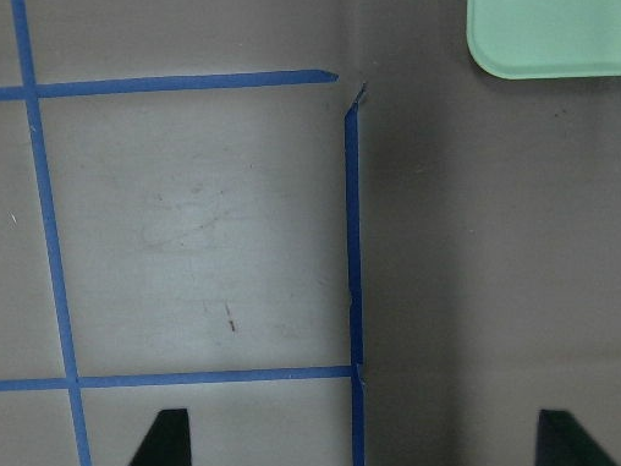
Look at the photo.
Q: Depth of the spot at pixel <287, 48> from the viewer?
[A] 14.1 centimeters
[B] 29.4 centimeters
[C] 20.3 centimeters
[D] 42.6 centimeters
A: [D] 42.6 centimeters
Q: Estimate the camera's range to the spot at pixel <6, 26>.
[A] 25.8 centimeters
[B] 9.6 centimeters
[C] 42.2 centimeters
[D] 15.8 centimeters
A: [C] 42.2 centimeters
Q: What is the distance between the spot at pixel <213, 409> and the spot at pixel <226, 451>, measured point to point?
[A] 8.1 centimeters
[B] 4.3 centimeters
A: [B] 4.3 centimeters
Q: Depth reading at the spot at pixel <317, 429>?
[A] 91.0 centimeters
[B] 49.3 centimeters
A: [B] 49.3 centimeters
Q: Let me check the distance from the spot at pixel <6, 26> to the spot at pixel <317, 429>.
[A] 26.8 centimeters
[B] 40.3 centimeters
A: [B] 40.3 centimeters
